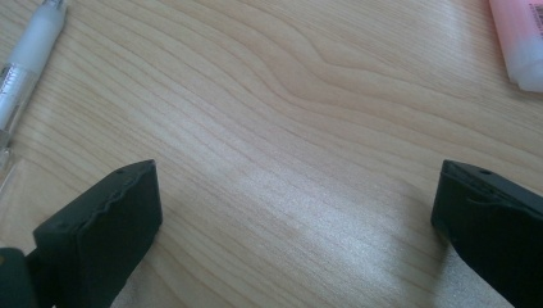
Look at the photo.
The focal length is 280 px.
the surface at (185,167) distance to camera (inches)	4.2
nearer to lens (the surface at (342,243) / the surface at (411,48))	surface at (342,243)
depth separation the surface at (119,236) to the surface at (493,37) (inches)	2.7
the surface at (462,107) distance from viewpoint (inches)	4.6
